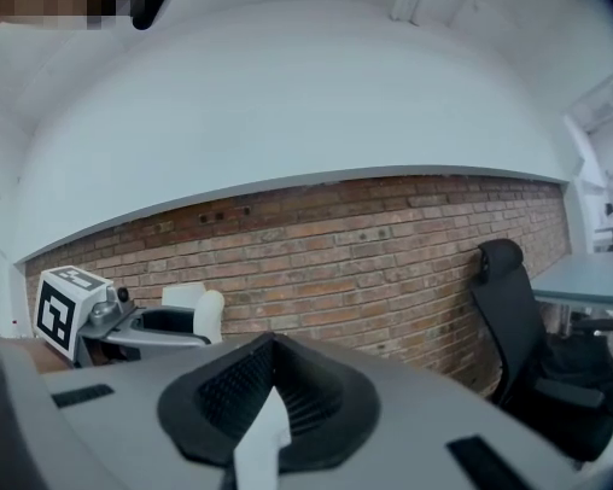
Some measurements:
What is the distance between the camera and the spot at pixel (345,178)? 666 mm
Which of these is closer to the viewer: the spot at pixel (407,318) or the spot at pixel (149,205)? The spot at pixel (149,205)
Has the spot at pixel (126,254) got more than 300 mm of space between it and the camera? Answer yes or no. Yes
What distance is the spot at pixel (319,308) from the camera at? 673 mm
Checking: how far is the spot at pixel (345,175) from my camera right now? 641 mm
Estimate the distance between the camera and the spot at pixel (144,243). 652 mm
